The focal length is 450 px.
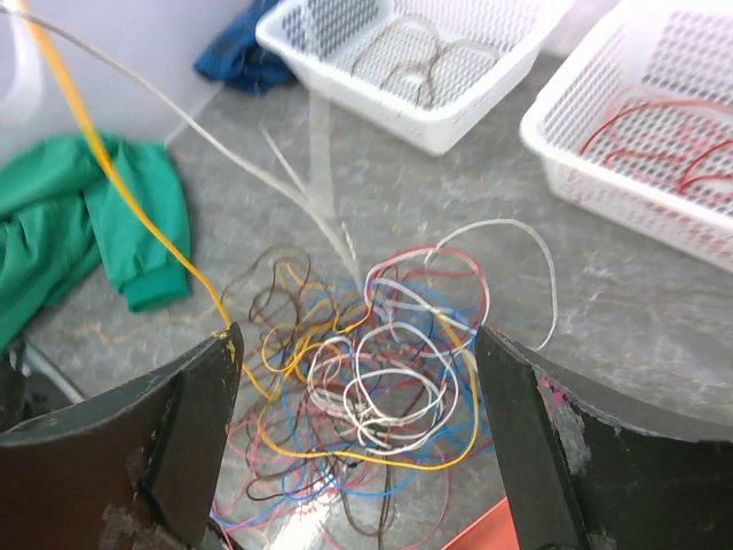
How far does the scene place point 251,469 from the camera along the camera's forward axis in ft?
1.408

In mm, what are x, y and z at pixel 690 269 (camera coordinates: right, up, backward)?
(319, 6, -433)

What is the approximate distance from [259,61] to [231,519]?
0.610m

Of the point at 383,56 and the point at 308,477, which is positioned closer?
the point at 308,477

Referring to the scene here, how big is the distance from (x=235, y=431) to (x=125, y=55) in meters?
0.578

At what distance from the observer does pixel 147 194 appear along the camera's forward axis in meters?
0.586

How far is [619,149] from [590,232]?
4.54 inches

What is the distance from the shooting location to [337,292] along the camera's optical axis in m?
0.505

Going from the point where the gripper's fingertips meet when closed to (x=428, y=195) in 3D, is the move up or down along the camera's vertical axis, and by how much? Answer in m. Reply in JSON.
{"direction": "up", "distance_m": 0.118}

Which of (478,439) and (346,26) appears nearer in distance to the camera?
(478,439)

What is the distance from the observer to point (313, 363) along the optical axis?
0.458 metres

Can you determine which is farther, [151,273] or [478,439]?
[151,273]

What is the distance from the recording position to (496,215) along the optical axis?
0.510 metres

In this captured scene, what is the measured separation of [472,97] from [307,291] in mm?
274

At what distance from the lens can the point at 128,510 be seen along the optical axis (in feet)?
0.250

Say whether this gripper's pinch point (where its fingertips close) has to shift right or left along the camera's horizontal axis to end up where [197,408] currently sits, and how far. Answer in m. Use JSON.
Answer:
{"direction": "left", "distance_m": 0.038}

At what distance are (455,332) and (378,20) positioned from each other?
0.546m

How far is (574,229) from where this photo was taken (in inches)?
18.91

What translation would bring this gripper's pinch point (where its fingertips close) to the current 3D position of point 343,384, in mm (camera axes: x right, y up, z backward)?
(-19, -87, -298)

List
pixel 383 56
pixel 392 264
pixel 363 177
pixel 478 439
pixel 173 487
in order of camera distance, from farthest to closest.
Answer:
1. pixel 383 56
2. pixel 363 177
3. pixel 392 264
4. pixel 478 439
5. pixel 173 487

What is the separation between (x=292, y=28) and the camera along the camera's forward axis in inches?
25.30

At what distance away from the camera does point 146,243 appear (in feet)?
1.769

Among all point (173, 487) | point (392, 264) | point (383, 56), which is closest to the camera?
point (173, 487)

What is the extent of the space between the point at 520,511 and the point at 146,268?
1.700ft

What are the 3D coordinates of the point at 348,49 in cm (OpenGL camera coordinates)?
(-2.5, 35.8, -70.6)

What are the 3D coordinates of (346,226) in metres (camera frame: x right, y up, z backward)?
(-0.022, 0.061, -0.548)

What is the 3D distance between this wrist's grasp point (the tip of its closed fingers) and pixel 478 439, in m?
0.299
